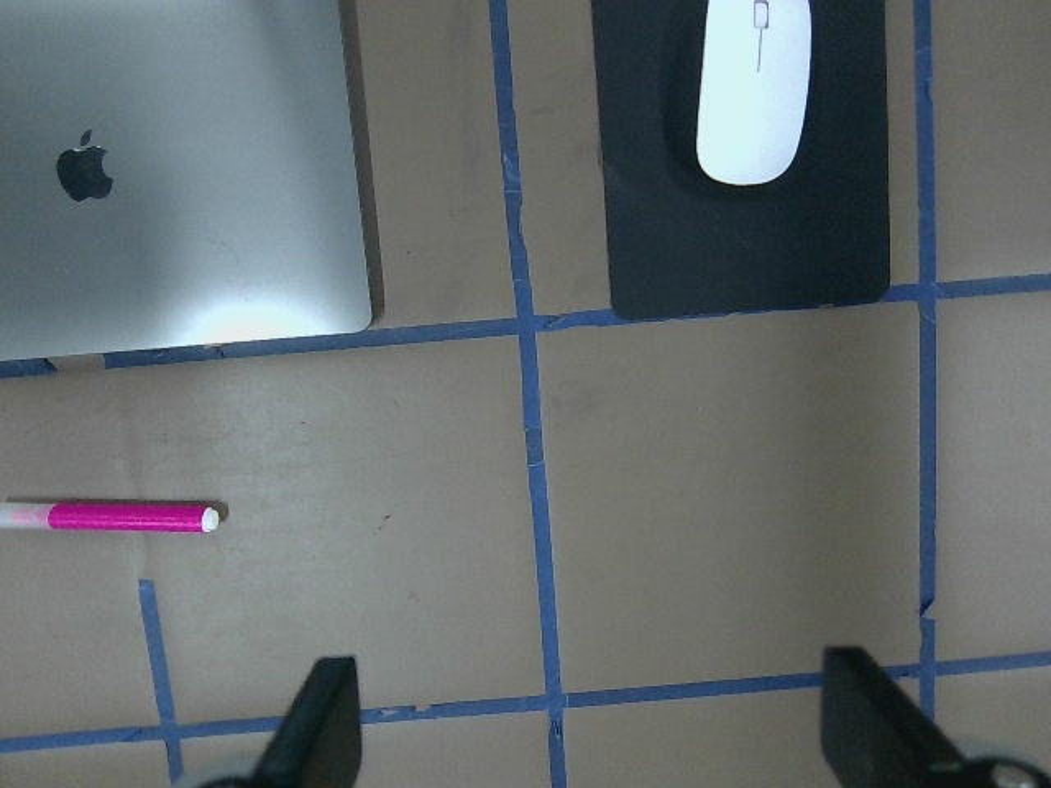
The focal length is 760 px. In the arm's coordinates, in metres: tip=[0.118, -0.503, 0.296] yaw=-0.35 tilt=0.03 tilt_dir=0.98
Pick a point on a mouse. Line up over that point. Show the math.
Mouse: pixel (757, 40)
Spot straight below the gripper: (546, 449)
Gap right in the image ~ 0.117 m
Gap up in the image ~ 0.225 m
Image right, in the arm's axes = (cos(yaw), sin(yaw)) = (cos(-0.35), sin(-0.35)) = (0.939, -0.343)
Image up, in the arm's axes = (-sin(yaw), cos(yaw)) = (0.343, 0.939)
Move = gap right * image right + gap up * image up = 0.117 * (0.939, -0.343) + 0.225 * (0.343, 0.939) = (0.187, 0.171) m
Target = tip + move = (0.118, -0.503) + (0.187, 0.171) = (0.305, -0.332) m
Length of the move = sqrt(0.187**2 + 0.171**2) = 0.253 m
Lined up to begin with (within 0.02 m)? 0.253 >= 0.02, so no
